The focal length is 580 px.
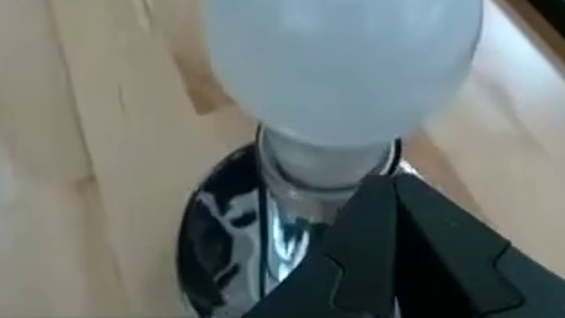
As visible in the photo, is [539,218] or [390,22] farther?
[539,218]

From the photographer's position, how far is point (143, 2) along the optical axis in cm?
30.6

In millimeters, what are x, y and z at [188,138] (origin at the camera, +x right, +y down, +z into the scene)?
(-39, -9, 256)

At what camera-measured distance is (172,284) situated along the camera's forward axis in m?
0.218

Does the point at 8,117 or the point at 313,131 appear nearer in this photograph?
the point at 313,131

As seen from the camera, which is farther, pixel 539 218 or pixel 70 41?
pixel 70 41

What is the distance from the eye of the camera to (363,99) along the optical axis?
111mm

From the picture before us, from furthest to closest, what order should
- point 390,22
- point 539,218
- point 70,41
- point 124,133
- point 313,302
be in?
point 70,41
point 124,133
point 539,218
point 390,22
point 313,302

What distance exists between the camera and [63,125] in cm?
26.0

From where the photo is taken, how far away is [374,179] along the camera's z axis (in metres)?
0.103

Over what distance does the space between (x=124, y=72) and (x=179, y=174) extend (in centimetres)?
6.5

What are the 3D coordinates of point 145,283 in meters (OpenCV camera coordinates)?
(-0.047, 0.043, 0.219)

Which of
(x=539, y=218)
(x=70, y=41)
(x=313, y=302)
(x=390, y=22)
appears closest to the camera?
(x=313, y=302)

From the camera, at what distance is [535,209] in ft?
0.766

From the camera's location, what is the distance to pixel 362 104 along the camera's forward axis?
112mm

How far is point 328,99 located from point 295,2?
1.9 cm

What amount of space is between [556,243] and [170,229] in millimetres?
151

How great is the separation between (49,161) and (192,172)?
57mm

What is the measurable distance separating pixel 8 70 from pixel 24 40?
20 mm

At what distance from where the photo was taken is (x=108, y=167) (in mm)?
248

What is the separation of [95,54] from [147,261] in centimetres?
11.3

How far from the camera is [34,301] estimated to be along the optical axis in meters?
0.216

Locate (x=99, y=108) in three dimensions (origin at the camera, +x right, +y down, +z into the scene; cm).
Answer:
(-7.9, -2.3, 26.5)
